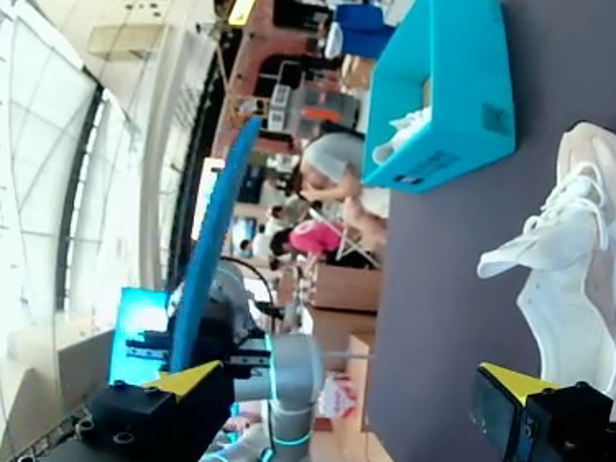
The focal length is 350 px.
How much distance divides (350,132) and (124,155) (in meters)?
5.40

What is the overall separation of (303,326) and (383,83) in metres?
2.65

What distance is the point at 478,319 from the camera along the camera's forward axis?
0.47 meters

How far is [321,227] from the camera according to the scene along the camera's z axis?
11.369 feet

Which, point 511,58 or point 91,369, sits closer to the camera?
point 511,58

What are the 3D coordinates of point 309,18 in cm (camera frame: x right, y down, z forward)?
(-8.6, -412.4, 585.4)

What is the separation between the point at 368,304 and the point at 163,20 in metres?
6.27

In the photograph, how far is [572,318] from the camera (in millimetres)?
225

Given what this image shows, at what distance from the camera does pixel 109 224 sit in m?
5.87

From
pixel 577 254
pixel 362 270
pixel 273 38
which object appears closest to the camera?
pixel 577 254

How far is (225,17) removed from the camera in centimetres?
564.9

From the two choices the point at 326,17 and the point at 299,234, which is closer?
the point at 299,234

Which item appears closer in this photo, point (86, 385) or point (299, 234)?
point (299, 234)

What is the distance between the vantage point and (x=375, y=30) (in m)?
3.14

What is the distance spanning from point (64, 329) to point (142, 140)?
381.8 centimetres

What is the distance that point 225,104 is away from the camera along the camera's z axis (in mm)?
7000

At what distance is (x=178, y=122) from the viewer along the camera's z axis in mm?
6850

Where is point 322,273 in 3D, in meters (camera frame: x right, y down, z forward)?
(0.131, 0.384, 3.107)

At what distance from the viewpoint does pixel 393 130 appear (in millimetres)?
782

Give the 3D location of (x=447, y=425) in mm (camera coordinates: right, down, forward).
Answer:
(231, 335, 492)

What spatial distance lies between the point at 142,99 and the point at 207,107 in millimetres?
1667

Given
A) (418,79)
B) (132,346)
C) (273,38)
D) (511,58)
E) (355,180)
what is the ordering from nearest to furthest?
(132,346)
(511,58)
(418,79)
(355,180)
(273,38)

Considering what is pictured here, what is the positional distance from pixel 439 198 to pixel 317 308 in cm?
254.9
